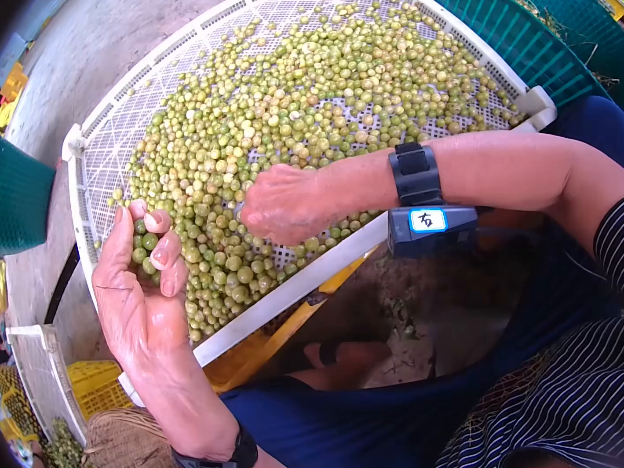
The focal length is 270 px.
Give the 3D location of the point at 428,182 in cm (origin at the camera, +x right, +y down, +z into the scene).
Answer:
(9.0, -4.2, 19.6)

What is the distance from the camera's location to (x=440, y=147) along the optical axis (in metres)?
0.192

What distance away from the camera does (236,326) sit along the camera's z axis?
301mm

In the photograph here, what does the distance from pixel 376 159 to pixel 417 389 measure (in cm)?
30.5

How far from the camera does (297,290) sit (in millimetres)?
298

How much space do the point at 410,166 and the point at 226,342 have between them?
10.99 inches

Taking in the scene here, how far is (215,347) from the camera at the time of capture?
0.995 feet

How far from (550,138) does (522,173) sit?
0.046 m

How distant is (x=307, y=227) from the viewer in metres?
0.247

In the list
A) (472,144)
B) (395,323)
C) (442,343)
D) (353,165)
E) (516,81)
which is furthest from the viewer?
(395,323)

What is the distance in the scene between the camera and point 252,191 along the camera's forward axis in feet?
0.869

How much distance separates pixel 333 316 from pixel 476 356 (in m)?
0.358

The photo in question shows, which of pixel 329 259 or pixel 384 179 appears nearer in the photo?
pixel 384 179

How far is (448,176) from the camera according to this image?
189 millimetres

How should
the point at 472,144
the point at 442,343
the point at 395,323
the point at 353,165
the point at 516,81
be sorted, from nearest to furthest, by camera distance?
the point at 472,144
the point at 353,165
the point at 516,81
the point at 442,343
the point at 395,323

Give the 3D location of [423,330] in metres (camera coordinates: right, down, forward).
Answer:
(0.265, 0.238, 0.591)

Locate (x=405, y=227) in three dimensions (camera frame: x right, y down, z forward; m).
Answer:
(0.065, -0.005, 0.182)

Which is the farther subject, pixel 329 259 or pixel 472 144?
pixel 329 259

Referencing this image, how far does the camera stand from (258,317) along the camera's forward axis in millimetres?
298

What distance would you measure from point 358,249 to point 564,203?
0.214m

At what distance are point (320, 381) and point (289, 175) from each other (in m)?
0.305

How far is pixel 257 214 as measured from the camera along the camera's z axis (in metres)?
0.253

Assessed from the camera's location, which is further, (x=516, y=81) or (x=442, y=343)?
(x=442, y=343)
